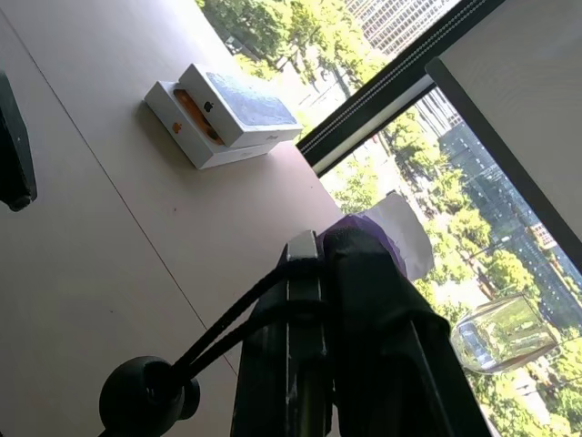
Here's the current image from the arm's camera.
Input: Depth comparison between point (292,162) and point (136,153): which is farther?
Output: Point (292,162).
Input: Less than 840 mm between the lens and point (255,155)?
Output: Yes.
Input: How far does the camera sit from point (41,82) in mm?
Output: 273 mm.
Input: how far between point (136,153) and point (292,162)
(in mm)
Output: 344 mm.
